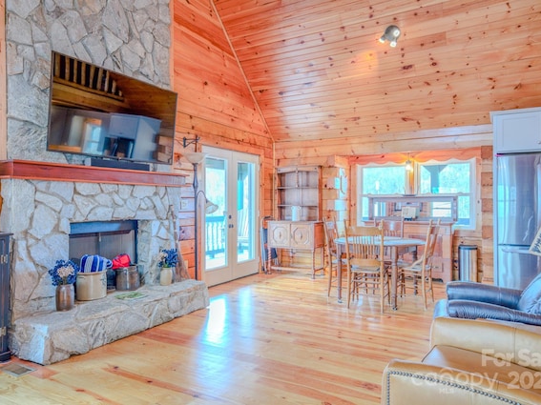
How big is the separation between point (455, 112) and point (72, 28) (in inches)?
194

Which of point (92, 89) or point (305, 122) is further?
point (305, 122)

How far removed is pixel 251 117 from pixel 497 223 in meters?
4.02

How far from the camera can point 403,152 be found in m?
6.56

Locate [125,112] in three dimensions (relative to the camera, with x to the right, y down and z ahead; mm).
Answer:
(-1515, -937, 4080)

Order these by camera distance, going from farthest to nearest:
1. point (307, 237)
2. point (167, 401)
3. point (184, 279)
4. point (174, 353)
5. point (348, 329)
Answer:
point (307, 237) → point (184, 279) → point (348, 329) → point (174, 353) → point (167, 401)

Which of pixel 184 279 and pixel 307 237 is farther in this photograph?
pixel 307 237

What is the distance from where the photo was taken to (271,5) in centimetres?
504

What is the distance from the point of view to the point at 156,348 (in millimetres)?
3331

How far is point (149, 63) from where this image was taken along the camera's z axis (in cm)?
459

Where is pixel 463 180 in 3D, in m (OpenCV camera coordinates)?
(3.24, -0.37, 6.49)

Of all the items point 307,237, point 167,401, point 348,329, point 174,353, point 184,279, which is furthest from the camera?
point 307,237

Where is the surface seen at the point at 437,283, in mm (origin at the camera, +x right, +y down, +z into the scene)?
(2626, 1275, 6076)

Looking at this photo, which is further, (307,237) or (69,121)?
(307,237)

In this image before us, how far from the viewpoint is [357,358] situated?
3.07 m

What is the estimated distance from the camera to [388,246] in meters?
4.39

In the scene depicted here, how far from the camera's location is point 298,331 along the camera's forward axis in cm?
375

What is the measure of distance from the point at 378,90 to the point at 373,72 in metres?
0.32

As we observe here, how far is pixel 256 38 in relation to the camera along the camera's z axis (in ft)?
18.3

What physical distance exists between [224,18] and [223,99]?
1.11m

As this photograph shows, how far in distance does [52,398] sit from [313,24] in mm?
4818

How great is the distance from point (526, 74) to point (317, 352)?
14.0 ft

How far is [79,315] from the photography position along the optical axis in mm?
3292
